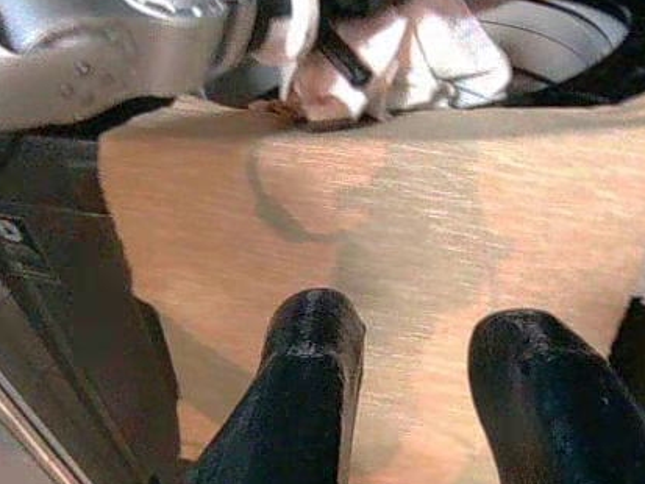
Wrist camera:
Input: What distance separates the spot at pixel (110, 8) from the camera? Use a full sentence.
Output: From the look of it, the spot at pixel (110, 8) is 24.1 cm from the camera.
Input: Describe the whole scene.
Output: A pair of black gripper fingers reaches in from the bottom over a tan, wood-coloured surface with faint shadows on it. Along the top are a shiny grey object, a crumpled whitish and pinkish item with a dark strip, and a rounded pale grey shape with dark lines. The left side is mostly dark, with a light edge in the lower corner.
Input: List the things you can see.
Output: Two black gripper fingers, a tan surface, a crumpled whitish item, silvery-grey objects, a dark area on the left
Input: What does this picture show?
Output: Two dark gripper fingers point over a light wood-coloured surface, with a crumpled pale item and silvery-grey objects along its far edge.
